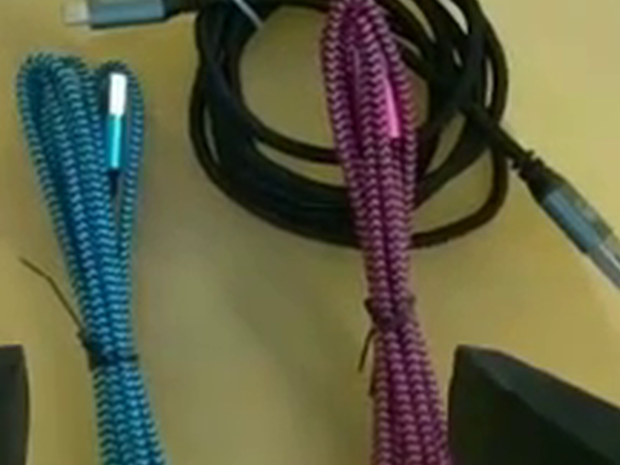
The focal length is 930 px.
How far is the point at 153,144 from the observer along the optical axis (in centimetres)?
27.1

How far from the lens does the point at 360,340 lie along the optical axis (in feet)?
0.863

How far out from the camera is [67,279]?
0.855 feet

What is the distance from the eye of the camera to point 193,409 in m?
0.256

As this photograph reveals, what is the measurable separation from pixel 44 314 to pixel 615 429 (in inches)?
7.80

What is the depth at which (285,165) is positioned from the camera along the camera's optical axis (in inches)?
10.61

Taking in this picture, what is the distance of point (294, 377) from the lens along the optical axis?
260 millimetres

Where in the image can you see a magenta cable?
(403, 386)

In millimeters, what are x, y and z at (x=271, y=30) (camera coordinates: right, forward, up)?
(-12, 281, 60)

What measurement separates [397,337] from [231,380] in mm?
49

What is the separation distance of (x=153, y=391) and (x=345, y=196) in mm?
75

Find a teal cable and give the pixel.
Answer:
(119, 386)

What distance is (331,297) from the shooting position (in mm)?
265

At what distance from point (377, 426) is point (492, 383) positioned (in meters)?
0.153

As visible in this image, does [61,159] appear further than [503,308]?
No

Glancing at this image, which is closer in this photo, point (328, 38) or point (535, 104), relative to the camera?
point (328, 38)

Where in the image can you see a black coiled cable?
(466, 58)

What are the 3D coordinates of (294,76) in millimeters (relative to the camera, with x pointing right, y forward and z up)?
(-6, 278, 46)

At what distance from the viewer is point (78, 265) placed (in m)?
0.247
